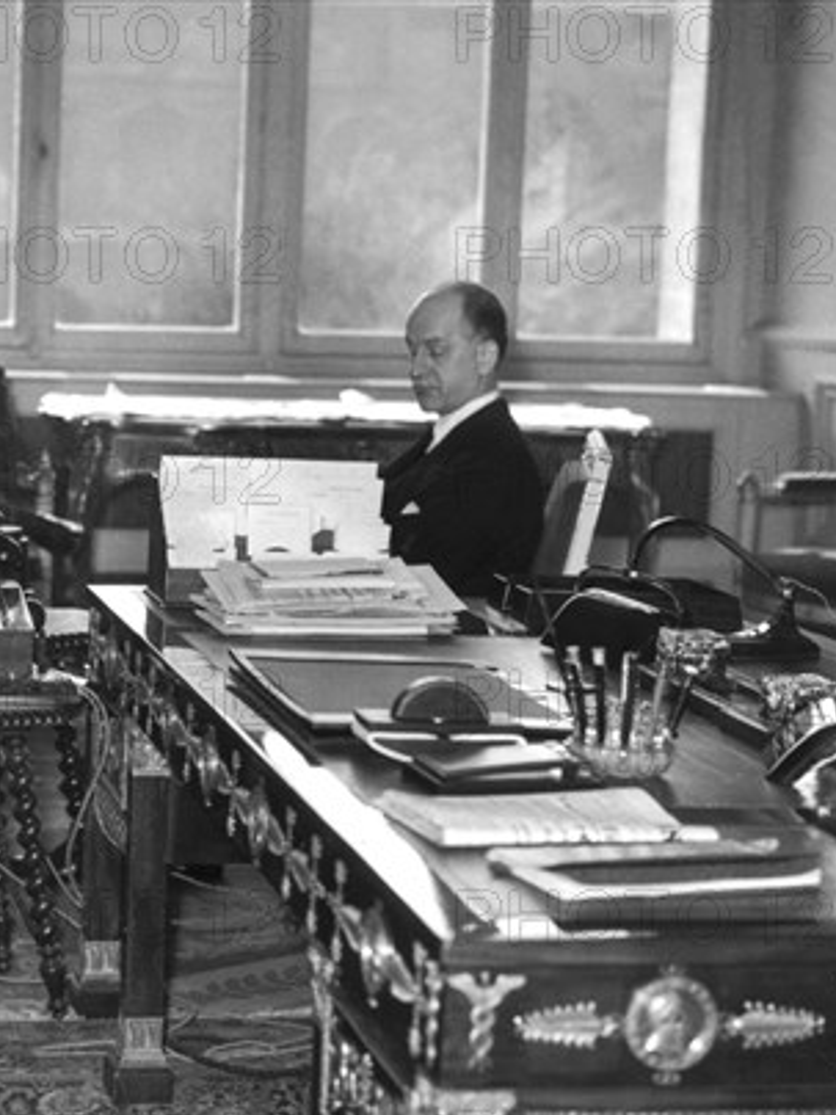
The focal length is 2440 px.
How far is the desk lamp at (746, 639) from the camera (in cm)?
367.4
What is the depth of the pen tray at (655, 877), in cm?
227.9
